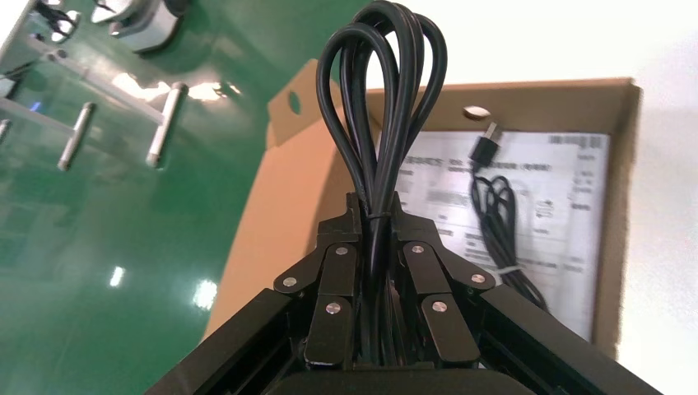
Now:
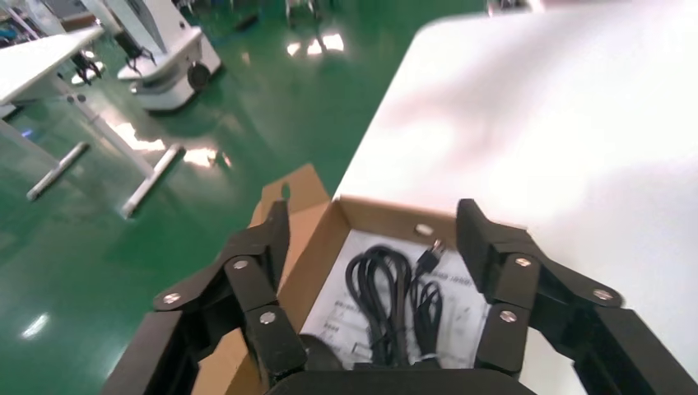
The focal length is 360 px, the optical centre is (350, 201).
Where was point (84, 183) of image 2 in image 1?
[105, 143]
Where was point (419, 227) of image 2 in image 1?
[469, 111]
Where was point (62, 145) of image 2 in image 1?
[71, 110]
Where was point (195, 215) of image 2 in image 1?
[218, 151]
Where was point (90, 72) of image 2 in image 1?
[63, 24]
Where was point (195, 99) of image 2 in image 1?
[180, 27]
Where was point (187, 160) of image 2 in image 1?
[193, 97]
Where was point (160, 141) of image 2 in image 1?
[162, 83]
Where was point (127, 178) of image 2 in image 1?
[141, 128]
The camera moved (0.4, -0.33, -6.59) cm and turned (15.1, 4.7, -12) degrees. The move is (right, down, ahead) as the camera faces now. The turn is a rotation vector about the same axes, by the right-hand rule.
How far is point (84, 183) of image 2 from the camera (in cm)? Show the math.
Same point in image 1: (105, 143)
Lens distortion: small
Without the rotation = (105, 143) rotated by (-15.1, -4.7, 12) degrees = (75, 183)
Disparity in x = 75 − 84 = -9 px, too small to triangulate
Depth by eye ≈ 200.0 cm
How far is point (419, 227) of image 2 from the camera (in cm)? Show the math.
Same point in image 1: (469, 111)
Lens distortion: small
Without the rotation = (469, 111) rotated by (-15.1, -4.7, 12) degrees = (441, 230)
Disparity in x = 441 − 419 = 22 px
Pixels from centre = 441 − 350 = 91 px
Depth = (focal length × move right − pixels from centre × move ahead) / disparity = (360 × 0.4 − 91 × (-6.59)) / 22 = (144 − (-599.69)) / 22 = 743.69 / 22 = 33.8 cm
